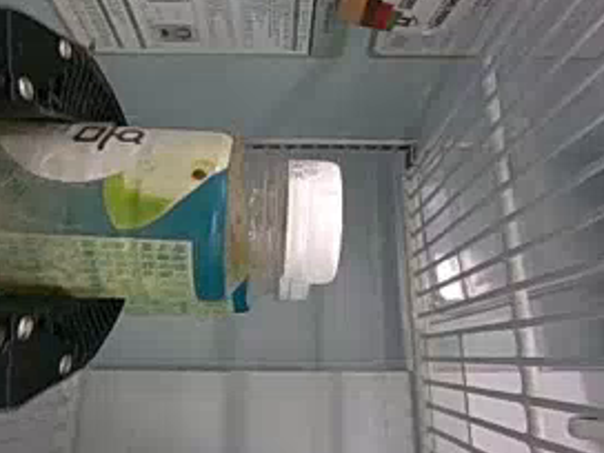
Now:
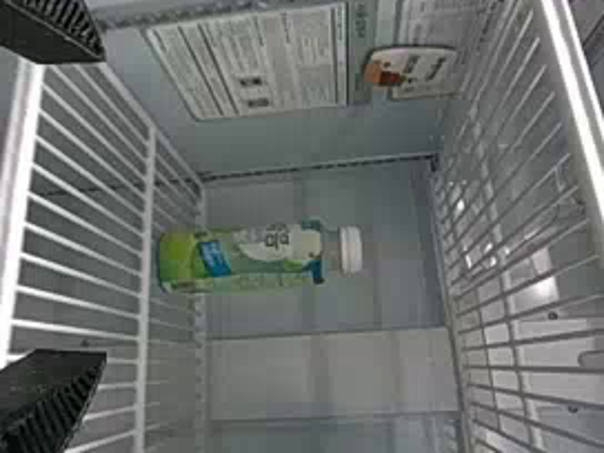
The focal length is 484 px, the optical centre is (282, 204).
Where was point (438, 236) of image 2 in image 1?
[406, 253]
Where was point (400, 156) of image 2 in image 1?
[368, 144]
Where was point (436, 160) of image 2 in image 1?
[413, 154]
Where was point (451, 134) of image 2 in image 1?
[444, 117]
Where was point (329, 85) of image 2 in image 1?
[286, 16]
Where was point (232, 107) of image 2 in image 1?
[135, 35]
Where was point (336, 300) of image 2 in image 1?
[266, 326]
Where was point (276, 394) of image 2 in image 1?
out of view
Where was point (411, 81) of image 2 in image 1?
[409, 23]
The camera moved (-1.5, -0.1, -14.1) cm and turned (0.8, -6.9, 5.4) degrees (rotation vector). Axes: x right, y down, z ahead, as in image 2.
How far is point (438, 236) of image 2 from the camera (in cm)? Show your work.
Match in image 1: (406, 253)
Lens distortion: small
With the camera's turn undone = (406, 253) rotated by (-0.8, 6.9, -5.4) degrees = (475, 247)
Shift in x = 475 - 438 = 37 px
Pixels from centre = 475 - 282 = 193 px
Depth = (focal length * move right - pixels from centre * move ahead) / shift = (484 * (-1.5) - 193 * (-14.1)) / 37 = (-726 - (-2721.3)) / 37 = 1995.3 / 37 = 53.9 cm
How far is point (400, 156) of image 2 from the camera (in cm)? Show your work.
Match in image 1: (368, 144)
Lens distortion: small
With the camera's turn undone = (368, 144) rotated by (-0.8, 6.9, -5.4) degrees = (423, 138)
Shift in x = 423 - 400 = 23 px
Pixels from centre = 423 - 282 = 141 px
Depth = (focal length * move right - pixels from centre * move ahead) / shift = (484 * (-1.5) - 141 * (-14.1)) / 23 = (-726 - (-1988.1)) / 23 = 1262.1 / 23 = 54.9 cm
